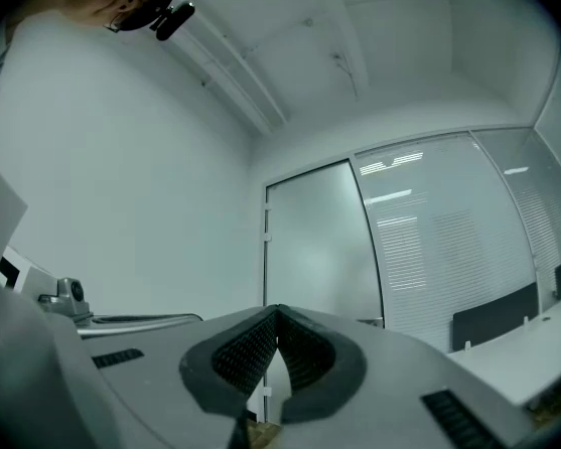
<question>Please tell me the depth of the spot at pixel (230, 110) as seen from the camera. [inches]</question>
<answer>It's roughly 67.2 in from the lens.</answer>
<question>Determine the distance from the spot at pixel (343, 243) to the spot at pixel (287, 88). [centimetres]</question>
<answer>approx 203.9 cm</answer>
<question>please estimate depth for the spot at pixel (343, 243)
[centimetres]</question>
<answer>It's 109.0 cm away.</answer>
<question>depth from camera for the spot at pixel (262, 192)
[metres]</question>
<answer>Roughly 1.633 m.</answer>
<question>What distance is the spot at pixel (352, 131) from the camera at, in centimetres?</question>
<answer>Somewhere near 136.2 cm.</answer>
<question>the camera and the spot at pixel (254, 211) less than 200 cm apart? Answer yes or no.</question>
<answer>yes</answer>
